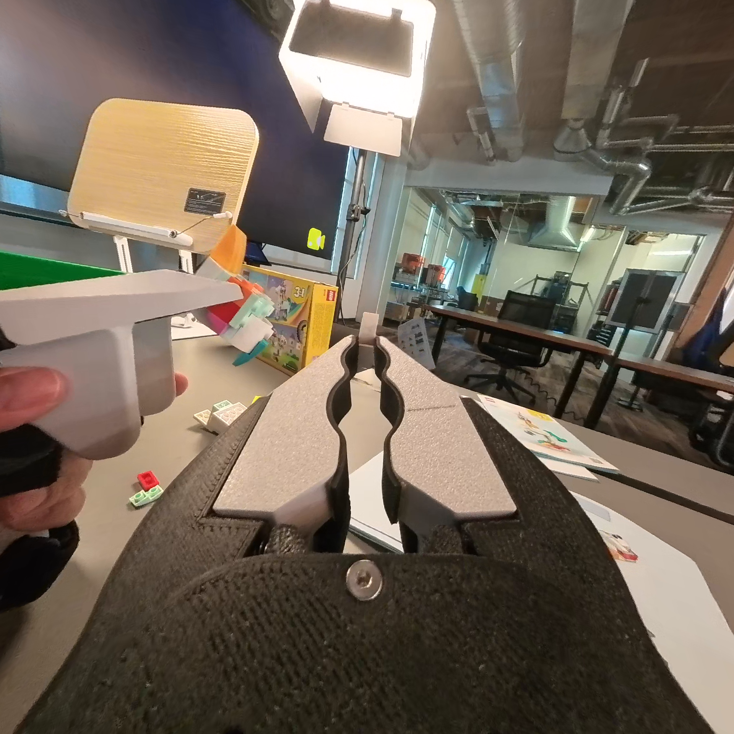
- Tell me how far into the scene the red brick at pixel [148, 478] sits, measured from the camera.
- The range from the camera to the red brick at pixel [148, 478] is 20.6 centimeters.
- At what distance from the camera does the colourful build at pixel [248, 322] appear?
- From the look of it, the colourful build at pixel [248, 322] is 12.9 centimeters from the camera.
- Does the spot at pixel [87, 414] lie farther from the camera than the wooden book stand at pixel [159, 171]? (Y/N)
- N.
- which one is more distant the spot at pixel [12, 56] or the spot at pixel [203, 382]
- From the camera's viewpoint, the farther of the spot at pixel [12, 56] and the spot at pixel [203, 382] is the spot at pixel [12, 56].
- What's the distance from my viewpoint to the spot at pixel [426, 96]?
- In camera coordinates, the spot at pixel [426, 96] has a depth of 385.8 centimeters.
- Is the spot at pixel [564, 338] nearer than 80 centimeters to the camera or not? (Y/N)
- N.
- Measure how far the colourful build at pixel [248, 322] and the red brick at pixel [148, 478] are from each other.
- Straight-line distance, the colourful build at pixel [248, 322] to the red brick at pixel [148, 478]: 15.5 centimeters.
